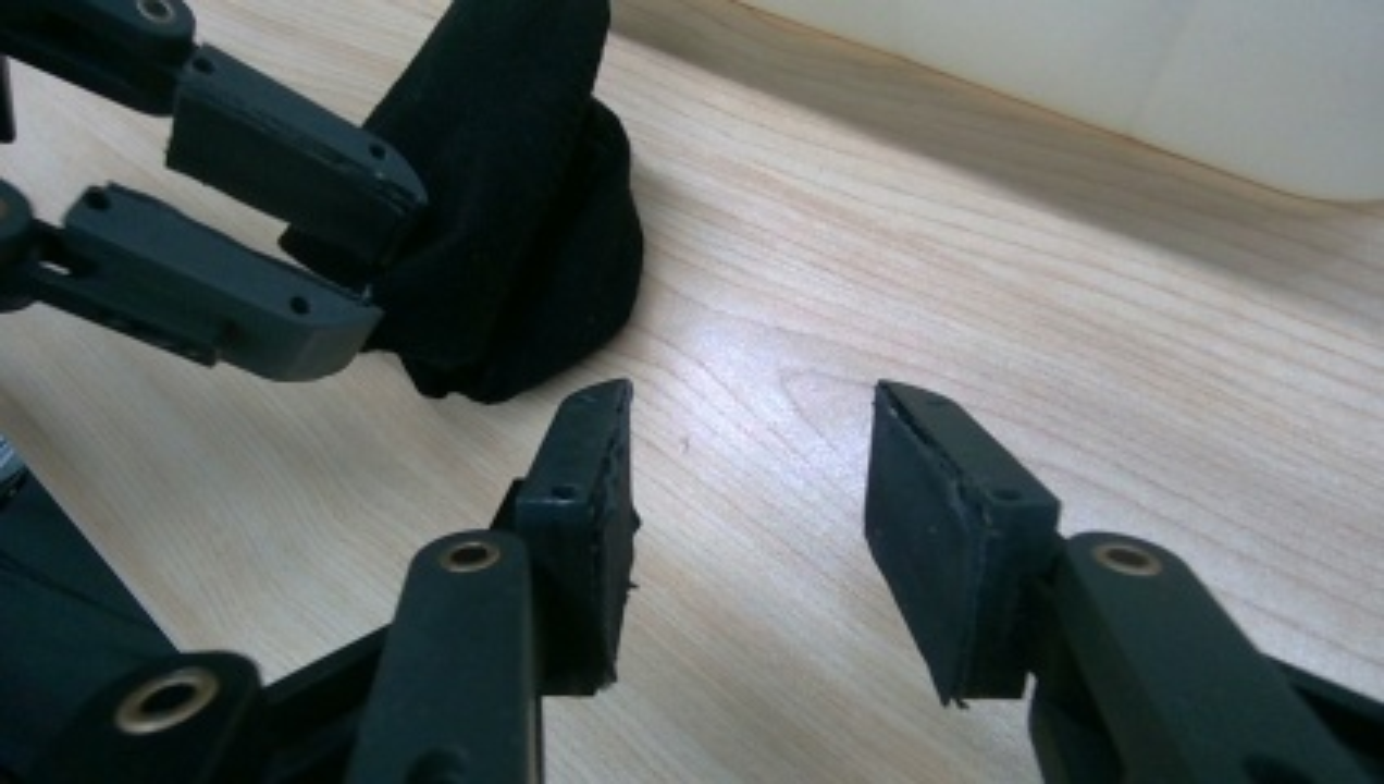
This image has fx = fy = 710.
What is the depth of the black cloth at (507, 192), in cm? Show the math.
Physical size ≈ 6.8 cm
Edges: (384, 103), (636, 284)
Size in pixels = √((636 − 384)² + (284 − 103)²) = 310 px
Depth = focal length × physical size / size in pixels = 710 × 6.8 / 310 = 15.6 cm
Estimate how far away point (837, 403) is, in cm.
15.4
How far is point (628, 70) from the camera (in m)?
0.20
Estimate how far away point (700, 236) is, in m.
0.18
